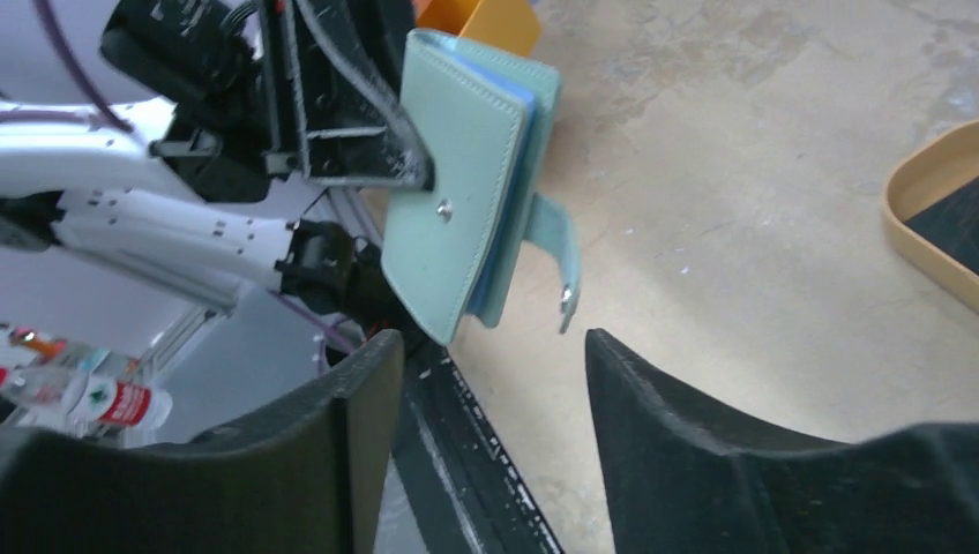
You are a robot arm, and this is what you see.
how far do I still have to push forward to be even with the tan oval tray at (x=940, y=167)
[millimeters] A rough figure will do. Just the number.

200

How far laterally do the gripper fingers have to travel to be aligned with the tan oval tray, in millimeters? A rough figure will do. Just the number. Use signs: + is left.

-311

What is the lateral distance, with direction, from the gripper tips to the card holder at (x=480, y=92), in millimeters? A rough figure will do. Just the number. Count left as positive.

4

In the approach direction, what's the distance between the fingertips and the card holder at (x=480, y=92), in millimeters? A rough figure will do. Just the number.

73

